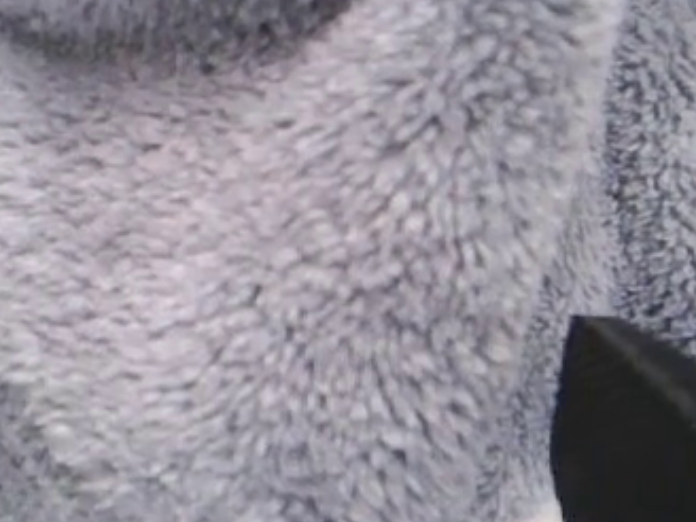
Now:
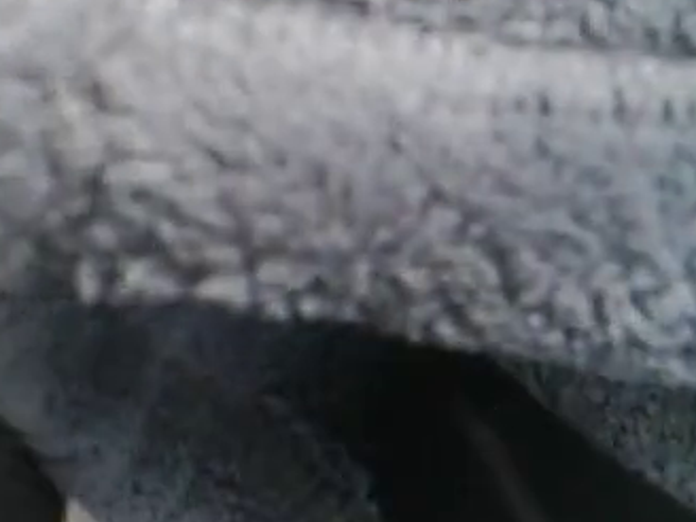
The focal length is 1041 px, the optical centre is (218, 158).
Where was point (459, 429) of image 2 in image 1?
on the gripper
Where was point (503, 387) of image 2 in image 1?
on the gripper
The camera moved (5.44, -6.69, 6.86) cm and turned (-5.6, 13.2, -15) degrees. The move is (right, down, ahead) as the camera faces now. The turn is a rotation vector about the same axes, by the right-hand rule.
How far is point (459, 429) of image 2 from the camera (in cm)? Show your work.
Match in image 1: it moves with the camera, so can't triangulate
Depth by eye ≈ 9.0 cm
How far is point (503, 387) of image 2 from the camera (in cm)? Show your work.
Match in image 1: it moves with the camera, so can't triangulate
Depth by eye ≈ 9.8 cm
